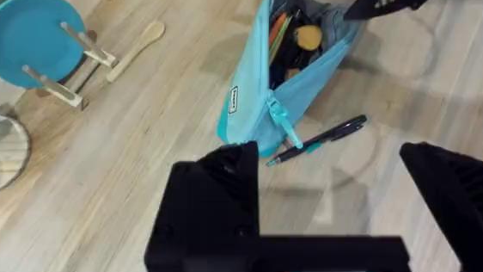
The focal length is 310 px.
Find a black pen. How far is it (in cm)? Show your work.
Location: (352, 126)
Edges: (266, 165), (366, 119)
Apparent span = √((366 - 266)² + (165 - 119)²) = 110 px
Physical span ≈ 14.4 cm
Distance = focal length · physical span / apparent span = 310 · 14.4 / 110 = 40.6 cm
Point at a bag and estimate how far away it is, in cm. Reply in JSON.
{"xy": [263, 110], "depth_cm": 32.4}
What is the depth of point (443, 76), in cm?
44.1
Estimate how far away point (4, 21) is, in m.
0.326
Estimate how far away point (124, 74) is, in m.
0.431
